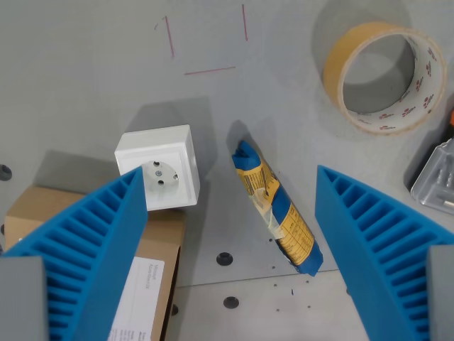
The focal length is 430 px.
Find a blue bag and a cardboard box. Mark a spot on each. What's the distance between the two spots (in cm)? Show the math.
Blue bag: at (275, 209), depth ≈ 40.5 cm
Cardboard box: at (42, 213), depth ≈ 38.3 cm
Gap across the image ≈ 21.0 cm
Depth gap = 40.5 - 38.3 = 2.2 cm
Distance = √(gap across the image² + depth gap²) = √(21.0² + 2.2²) = 21.1 cm
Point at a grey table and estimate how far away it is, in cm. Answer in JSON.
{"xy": [85, 71], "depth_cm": 37.5}
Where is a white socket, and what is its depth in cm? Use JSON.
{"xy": [162, 167], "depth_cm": 37.9}
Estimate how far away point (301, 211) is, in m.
0.441
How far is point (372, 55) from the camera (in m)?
0.377
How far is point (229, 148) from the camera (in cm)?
40.9
